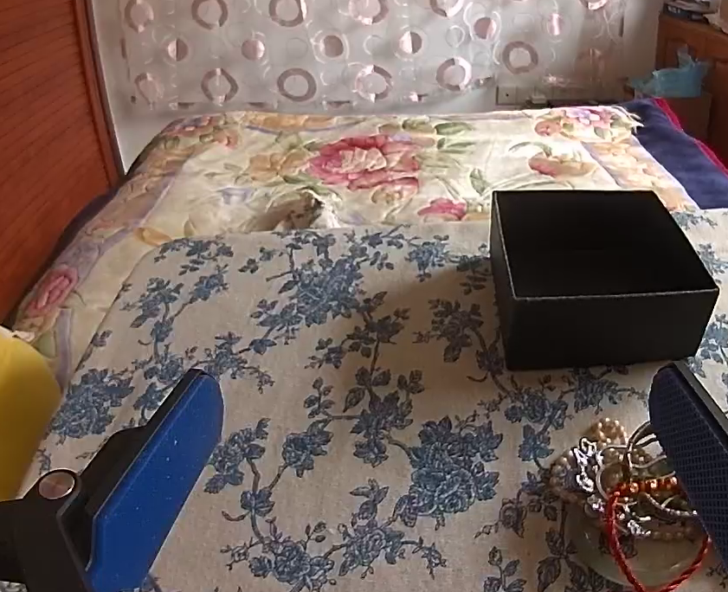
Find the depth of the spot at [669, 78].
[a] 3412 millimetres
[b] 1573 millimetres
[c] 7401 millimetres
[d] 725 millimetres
[b]
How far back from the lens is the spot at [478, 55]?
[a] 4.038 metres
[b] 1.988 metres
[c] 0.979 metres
[b]
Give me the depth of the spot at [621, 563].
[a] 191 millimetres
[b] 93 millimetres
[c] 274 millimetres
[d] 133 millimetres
[a]
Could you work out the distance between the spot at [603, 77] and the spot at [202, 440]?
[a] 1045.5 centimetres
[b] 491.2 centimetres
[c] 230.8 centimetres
[c]
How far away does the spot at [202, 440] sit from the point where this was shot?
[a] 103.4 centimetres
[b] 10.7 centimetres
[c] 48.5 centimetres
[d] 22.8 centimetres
[b]
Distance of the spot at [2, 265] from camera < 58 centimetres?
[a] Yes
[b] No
[b]
